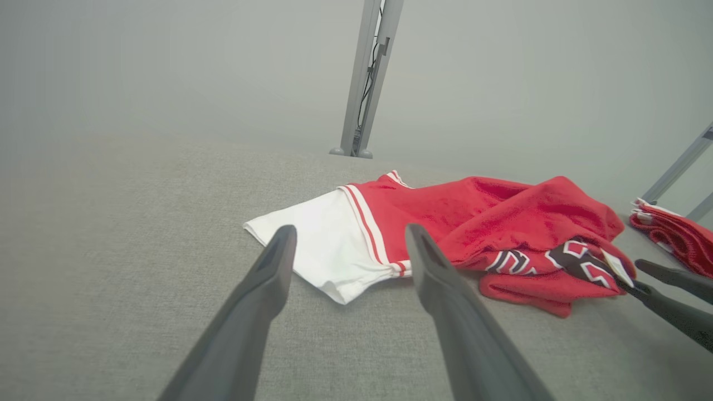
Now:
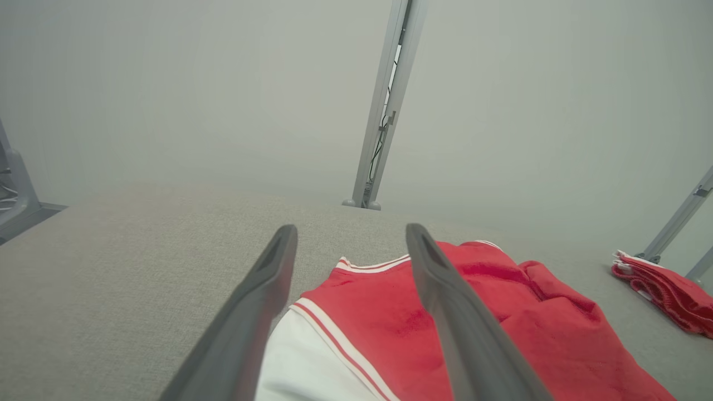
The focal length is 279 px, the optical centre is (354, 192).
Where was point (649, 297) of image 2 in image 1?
[670, 249]
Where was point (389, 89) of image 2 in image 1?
[380, 11]
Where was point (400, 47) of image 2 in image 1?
out of view
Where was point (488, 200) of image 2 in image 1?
[489, 146]
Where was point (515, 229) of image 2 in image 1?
[514, 177]
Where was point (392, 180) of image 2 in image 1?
[385, 126]
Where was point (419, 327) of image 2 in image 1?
hidden
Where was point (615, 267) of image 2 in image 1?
[633, 217]
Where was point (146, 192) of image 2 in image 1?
[82, 146]
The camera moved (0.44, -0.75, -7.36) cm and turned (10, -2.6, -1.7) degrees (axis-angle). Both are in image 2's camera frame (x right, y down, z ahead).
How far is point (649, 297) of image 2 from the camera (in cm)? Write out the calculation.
Same point in image 1: (670, 249)
Lens distortion: too large to triangulate
Depth by eye ≈ 39.1 cm
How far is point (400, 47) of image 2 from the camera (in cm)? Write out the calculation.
Same point in image 1: out of view, so can't triangulate
Depth by eye ≈ 63.8 cm
